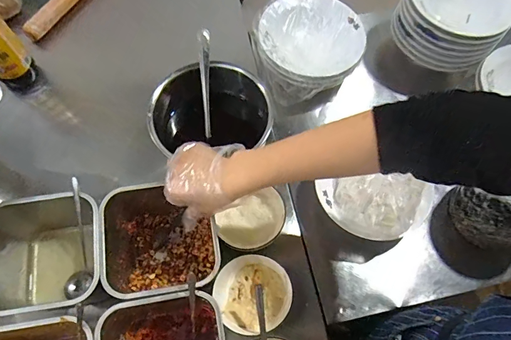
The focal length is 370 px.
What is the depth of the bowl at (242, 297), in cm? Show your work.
Edges: (252, 254), (252, 336)
Physical size ≈ 12.3 cm
Size in pixels = 336 - 254 = 82 px
Distance = focal length * physical size / size in pixels = 370 * 12.3 / 82 = 55.5 cm
